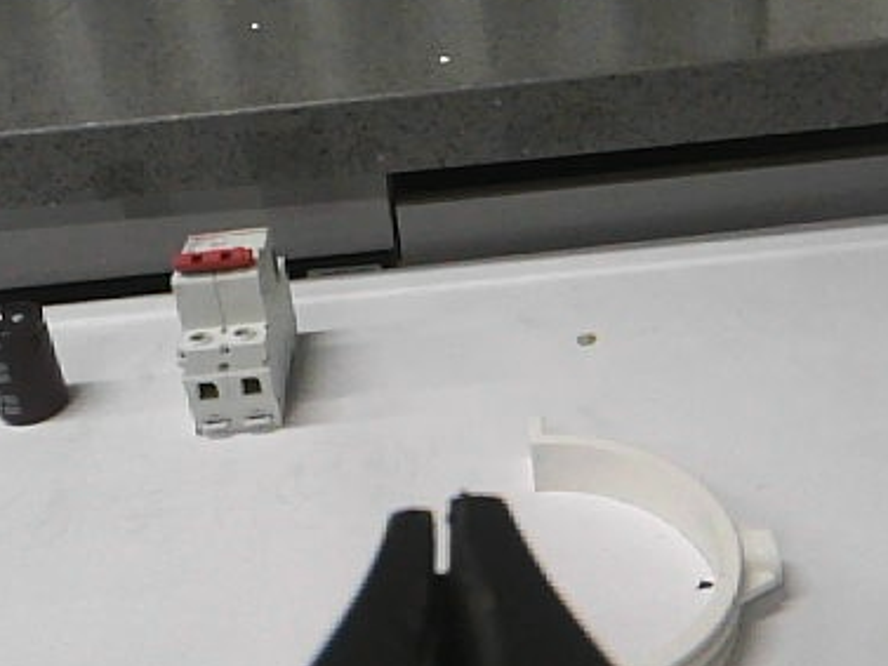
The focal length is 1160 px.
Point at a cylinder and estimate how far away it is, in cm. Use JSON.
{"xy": [12, 340], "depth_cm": 48.6}
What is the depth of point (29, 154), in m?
0.559
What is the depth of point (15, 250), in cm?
59.1
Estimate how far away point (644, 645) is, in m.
0.352
